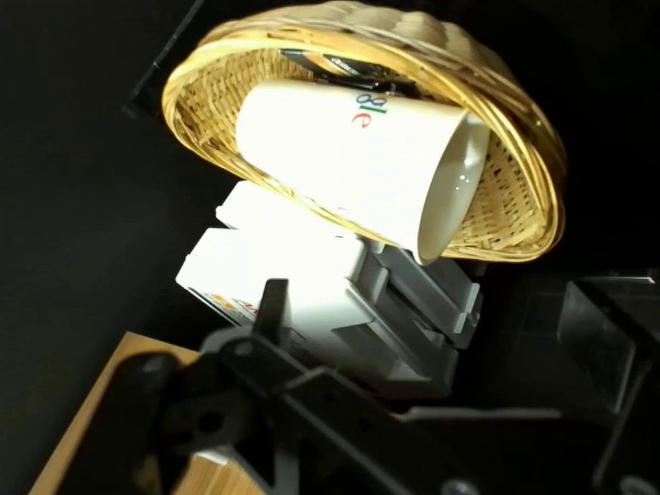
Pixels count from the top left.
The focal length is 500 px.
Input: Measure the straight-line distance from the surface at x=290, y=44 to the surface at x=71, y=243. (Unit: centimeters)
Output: around 40.5 cm
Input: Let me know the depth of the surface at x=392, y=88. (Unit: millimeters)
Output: around 302 mm
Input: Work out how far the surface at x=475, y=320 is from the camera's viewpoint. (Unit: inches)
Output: around 19.4 in
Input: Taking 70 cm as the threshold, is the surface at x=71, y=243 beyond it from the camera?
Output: no
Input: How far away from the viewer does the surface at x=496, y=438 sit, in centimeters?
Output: around 9.0 cm
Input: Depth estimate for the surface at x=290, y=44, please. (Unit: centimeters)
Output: around 23.7 cm
